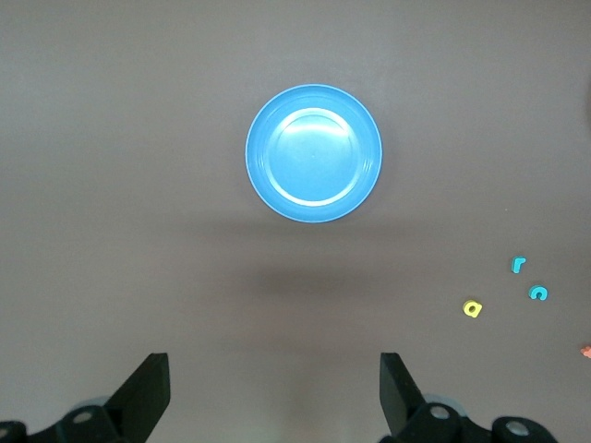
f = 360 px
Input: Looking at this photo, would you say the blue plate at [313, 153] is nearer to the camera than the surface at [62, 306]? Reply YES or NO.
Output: YES
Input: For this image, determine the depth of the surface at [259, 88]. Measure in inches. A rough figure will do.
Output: Around 21 inches.
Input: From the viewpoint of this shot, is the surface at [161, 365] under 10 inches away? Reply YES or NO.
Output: YES
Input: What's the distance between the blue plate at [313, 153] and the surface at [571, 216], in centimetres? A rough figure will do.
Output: It comes to 40 centimetres.
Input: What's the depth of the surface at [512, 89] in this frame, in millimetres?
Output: 505 millimetres from the camera.
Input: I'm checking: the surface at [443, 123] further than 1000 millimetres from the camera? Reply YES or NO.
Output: NO
